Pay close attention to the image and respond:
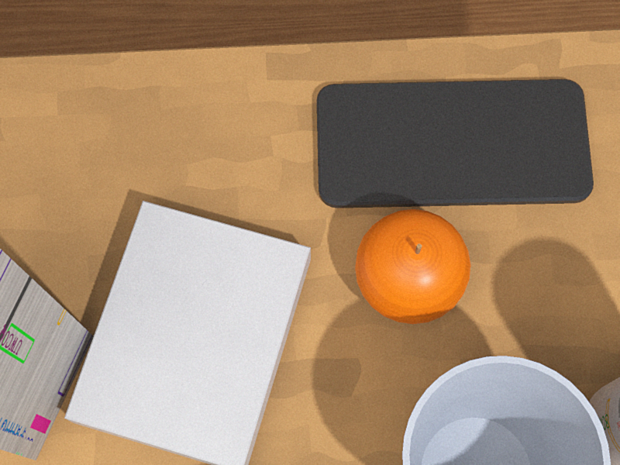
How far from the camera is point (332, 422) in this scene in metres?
0.542

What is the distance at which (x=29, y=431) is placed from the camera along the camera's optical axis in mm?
509

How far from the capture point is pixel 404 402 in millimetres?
544

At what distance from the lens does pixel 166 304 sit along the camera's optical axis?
1.760ft

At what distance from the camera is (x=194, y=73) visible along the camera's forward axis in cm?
60.3

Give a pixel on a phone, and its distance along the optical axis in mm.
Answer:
(452, 143), 580 mm

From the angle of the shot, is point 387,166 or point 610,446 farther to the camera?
point 387,166

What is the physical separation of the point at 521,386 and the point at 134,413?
195 millimetres

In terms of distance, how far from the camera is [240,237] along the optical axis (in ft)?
1.796

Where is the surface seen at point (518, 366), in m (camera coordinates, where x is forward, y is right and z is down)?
(0.459, 0.094, 0.061)

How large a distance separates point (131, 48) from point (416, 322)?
1.072m

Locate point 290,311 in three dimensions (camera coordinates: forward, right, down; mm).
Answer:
(535, -10, 42)

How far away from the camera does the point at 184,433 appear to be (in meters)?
0.517

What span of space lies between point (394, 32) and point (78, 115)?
3.198ft

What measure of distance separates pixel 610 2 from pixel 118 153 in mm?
1125

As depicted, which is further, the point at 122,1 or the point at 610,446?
the point at 122,1

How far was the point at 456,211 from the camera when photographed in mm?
576

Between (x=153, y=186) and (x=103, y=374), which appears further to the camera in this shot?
(x=153, y=186)
